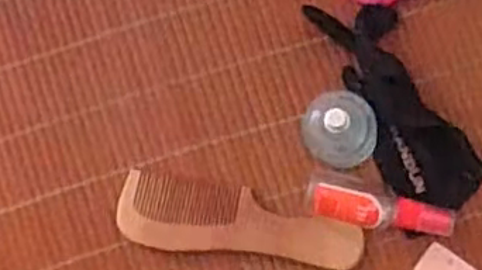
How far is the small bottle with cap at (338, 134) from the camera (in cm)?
55.2
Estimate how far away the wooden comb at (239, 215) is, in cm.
57.9
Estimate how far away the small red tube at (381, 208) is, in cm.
56.5
